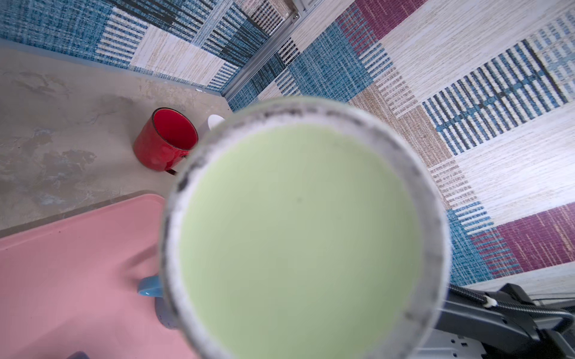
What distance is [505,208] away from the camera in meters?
0.516

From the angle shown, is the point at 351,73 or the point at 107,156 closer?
the point at 107,156

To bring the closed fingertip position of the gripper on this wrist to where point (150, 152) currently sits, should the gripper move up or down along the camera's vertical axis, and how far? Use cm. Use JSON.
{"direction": "up", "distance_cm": 8.6}

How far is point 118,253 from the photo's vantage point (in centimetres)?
29.4

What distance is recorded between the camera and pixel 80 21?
14.37 inches

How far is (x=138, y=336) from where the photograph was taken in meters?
0.269

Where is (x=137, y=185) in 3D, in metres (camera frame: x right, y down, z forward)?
(-0.248, 0.020, 0.362)

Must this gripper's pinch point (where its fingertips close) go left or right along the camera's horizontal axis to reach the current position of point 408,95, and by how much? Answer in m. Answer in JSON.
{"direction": "right", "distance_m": 0.370}

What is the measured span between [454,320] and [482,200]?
1.383ft

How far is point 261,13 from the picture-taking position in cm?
57.9

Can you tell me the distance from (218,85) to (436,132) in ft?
2.339

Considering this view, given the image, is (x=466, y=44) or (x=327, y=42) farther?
(x=327, y=42)

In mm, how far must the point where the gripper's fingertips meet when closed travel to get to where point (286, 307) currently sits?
31

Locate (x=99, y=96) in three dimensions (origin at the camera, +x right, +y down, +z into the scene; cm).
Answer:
(-33.6, -13.7, 38.4)

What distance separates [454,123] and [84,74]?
0.847 meters

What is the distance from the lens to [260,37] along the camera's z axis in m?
0.658

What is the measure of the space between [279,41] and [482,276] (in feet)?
2.952

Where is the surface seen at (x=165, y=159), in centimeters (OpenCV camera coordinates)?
(-20.6, -2.5, 37.6)

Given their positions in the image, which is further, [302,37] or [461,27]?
[302,37]

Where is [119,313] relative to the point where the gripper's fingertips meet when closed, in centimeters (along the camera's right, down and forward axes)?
(-20.5, 12.4, 17.2)

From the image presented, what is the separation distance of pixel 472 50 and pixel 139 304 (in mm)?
837

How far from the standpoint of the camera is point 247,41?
64.4 centimetres

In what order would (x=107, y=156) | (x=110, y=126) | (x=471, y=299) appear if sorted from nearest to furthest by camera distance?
(x=471, y=299) < (x=107, y=156) < (x=110, y=126)

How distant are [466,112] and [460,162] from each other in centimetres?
11.9

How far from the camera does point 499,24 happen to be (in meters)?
0.462

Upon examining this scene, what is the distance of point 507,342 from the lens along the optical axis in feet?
0.870

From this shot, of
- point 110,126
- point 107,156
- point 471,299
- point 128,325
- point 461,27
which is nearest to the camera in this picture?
point 128,325
